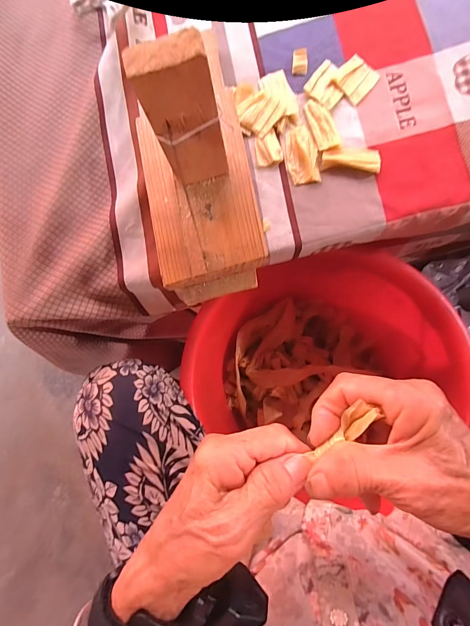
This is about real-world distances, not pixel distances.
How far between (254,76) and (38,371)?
67.8 cm

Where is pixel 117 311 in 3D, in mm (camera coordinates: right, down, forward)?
(-116, -1, 327)

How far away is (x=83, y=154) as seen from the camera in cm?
32.3

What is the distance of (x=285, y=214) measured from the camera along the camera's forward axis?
305mm

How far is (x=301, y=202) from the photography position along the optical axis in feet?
1.00

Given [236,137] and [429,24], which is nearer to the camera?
[236,137]

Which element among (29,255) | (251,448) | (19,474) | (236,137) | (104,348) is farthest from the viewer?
(19,474)

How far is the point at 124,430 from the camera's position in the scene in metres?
0.30

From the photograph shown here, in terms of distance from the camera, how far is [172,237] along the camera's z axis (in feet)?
0.89

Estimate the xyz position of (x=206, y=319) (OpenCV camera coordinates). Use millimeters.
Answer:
(-35, 8, 395)

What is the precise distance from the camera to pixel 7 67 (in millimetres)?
339

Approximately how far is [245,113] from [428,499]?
13.03 inches

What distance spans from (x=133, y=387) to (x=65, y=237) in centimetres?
15.8

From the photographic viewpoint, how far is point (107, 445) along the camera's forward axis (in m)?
0.30

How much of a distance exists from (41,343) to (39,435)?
0.46 m

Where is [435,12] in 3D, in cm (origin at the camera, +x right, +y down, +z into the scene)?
(19.0, -28.5, 31.3)

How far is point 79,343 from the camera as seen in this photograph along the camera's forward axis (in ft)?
1.26

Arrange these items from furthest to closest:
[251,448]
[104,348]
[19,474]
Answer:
[19,474] → [104,348] → [251,448]

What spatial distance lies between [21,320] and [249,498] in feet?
0.82

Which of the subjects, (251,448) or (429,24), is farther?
(429,24)

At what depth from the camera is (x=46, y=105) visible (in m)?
0.34

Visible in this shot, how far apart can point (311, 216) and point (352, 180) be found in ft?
0.17

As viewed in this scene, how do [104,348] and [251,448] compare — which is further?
[104,348]
